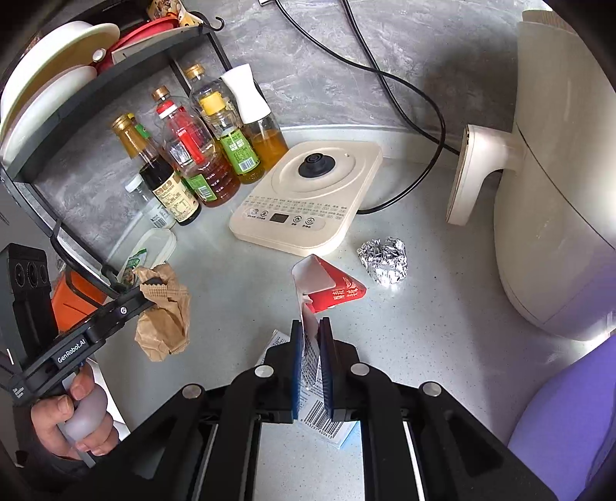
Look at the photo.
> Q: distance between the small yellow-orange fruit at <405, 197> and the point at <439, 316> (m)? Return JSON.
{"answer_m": null}
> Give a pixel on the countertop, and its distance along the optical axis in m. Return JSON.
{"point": [424, 328], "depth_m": 0.194}
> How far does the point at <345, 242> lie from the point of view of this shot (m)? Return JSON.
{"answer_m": 0.277}
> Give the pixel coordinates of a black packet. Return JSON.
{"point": null}
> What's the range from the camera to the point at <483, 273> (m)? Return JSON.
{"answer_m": 0.199}
